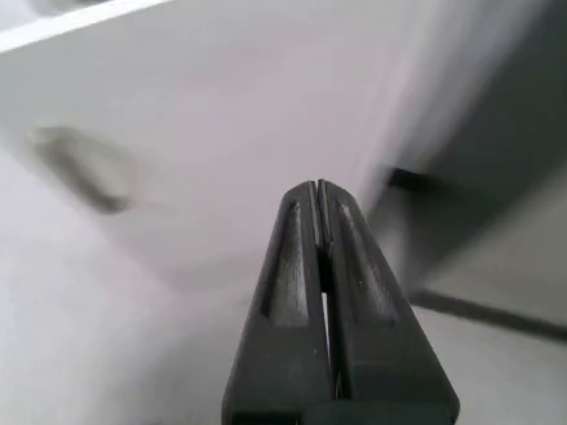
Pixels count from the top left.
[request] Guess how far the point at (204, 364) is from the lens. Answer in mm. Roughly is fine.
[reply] 950 millimetres.
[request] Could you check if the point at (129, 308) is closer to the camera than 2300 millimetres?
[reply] Yes.
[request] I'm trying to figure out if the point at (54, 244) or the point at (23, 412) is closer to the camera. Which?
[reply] The point at (23, 412).
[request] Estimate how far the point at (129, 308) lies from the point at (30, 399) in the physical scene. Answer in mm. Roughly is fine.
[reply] 280 millimetres.
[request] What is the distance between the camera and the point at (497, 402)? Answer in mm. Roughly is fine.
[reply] 921 millimetres.
